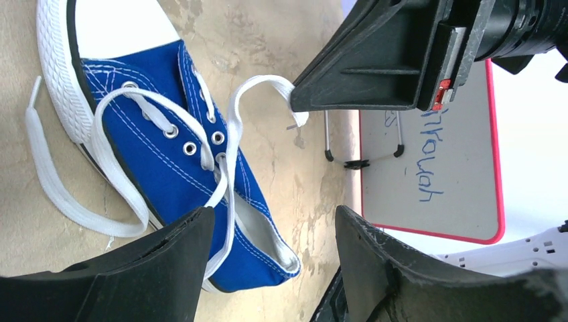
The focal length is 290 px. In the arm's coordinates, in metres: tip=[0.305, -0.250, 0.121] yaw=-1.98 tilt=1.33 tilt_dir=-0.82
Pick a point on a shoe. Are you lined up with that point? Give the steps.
Shoe: pixel (147, 127)
Spot straight below the gripper: (142, 219)
Error right in the picture ~ -0.028 m
Error up in the picture ~ 0.053 m
Picture right, in the arm's axes = (cos(yaw), sin(yaw)) = (cos(-1.98), sin(-1.98)) = (-0.398, -0.917)
Picture up, in the arm's axes = (-sin(yaw), cos(yaw)) = (0.917, -0.398)
Move = error right * picture right + error up * picture up = -0.028 * (-0.398, -0.917) + 0.053 * (0.917, -0.398) = (0.060, 0.005) m
New position = tip + move = (0.305, -0.250) + (0.060, 0.005) = (0.365, -0.245) m
Length of the move = sqrt(0.060**2 + 0.005**2) = 0.060 m
Lined up (within 0.02 m)? 0.060 >= 0.02, so no
